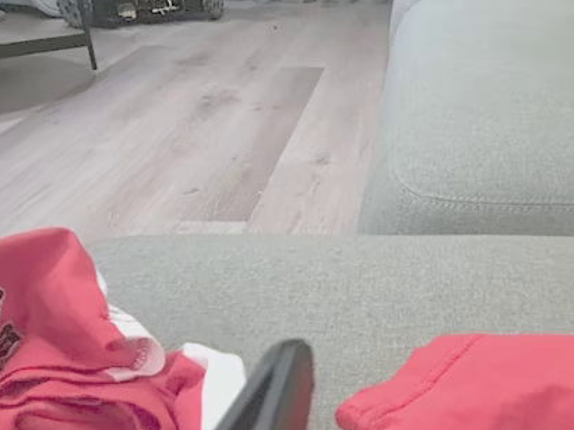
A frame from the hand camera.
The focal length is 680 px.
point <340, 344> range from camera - 1 foot.
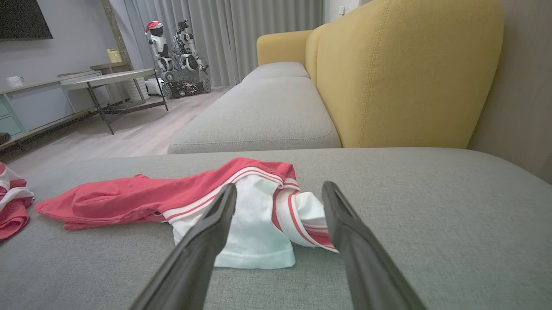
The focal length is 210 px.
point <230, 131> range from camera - 2 feet.
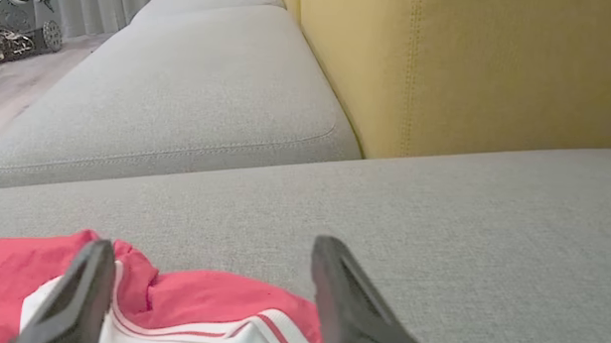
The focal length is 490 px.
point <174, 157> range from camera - 2 feet.
